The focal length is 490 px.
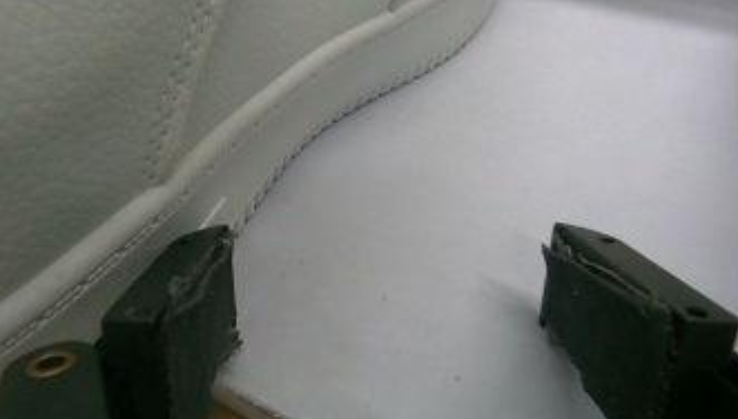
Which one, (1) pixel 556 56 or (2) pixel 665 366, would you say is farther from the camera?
(1) pixel 556 56

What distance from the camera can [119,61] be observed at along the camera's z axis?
65mm

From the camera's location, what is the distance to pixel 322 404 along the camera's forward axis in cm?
9.4

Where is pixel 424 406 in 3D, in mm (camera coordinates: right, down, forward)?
(11, 39, 94)

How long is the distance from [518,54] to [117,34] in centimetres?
14.7

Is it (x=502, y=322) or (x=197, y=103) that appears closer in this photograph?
(x=197, y=103)

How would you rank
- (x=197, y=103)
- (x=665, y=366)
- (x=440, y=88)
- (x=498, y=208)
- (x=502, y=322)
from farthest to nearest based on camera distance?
1. (x=440, y=88)
2. (x=498, y=208)
3. (x=502, y=322)
4. (x=197, y=103)
5. (x=665, y=366)

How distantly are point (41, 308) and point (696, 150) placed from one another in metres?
0.166

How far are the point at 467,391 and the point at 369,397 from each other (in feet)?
0.065

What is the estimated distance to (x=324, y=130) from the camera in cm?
14.7

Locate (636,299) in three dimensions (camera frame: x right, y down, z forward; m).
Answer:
(0.037, 0.012, 0.068)

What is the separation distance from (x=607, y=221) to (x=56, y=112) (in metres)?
0.122

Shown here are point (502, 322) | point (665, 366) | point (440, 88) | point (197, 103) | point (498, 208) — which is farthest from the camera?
point (440, 88)

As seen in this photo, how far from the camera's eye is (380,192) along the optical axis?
0.132 meters

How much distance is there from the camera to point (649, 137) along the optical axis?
148 millimetres

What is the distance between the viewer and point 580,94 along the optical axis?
0.530ft

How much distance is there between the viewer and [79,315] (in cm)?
7.2

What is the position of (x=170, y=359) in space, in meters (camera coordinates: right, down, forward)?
(-0.025, 0.019, 0.059)

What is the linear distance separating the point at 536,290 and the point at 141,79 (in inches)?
3.60

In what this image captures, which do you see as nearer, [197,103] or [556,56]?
[197,103]

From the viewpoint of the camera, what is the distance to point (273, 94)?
0.105 meters

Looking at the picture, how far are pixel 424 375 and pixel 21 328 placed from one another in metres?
0.072

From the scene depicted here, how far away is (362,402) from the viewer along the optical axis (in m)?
0.094
